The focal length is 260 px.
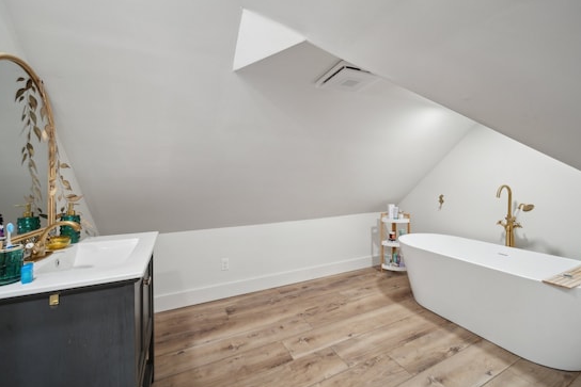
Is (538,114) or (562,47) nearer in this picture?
(562,47)

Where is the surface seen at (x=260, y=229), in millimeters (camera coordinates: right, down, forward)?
(-339, 404, 2984)

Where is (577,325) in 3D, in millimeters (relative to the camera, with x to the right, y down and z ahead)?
(1795, 824, 1616)

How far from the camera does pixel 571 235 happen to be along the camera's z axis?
2176 millimetres

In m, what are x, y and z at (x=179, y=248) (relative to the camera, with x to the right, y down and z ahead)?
(-1.09, 0.54, 2.64)

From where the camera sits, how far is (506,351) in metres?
1.92

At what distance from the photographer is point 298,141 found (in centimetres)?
215

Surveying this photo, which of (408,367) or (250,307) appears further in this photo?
(250,307)

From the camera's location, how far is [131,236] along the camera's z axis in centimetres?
174

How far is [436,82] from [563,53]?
446 millimetres

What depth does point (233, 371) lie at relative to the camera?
1787 millimetres

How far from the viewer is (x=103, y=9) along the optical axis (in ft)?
3.79

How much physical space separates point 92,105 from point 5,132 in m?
0.43

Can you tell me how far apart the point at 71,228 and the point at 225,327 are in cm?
139

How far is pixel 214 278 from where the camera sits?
9.16 feet

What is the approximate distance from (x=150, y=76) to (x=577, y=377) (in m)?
3.19

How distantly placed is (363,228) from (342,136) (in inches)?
69.5

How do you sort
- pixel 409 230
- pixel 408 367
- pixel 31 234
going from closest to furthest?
pixel 31 234 → pixel 408 367 → pixel 409 230

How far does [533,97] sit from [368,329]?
196 cm

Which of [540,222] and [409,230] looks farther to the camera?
[409,230]

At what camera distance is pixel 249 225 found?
2924 millimetres

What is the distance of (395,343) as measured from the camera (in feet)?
6.62

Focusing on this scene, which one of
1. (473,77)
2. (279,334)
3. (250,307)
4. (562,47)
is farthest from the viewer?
(250,307)
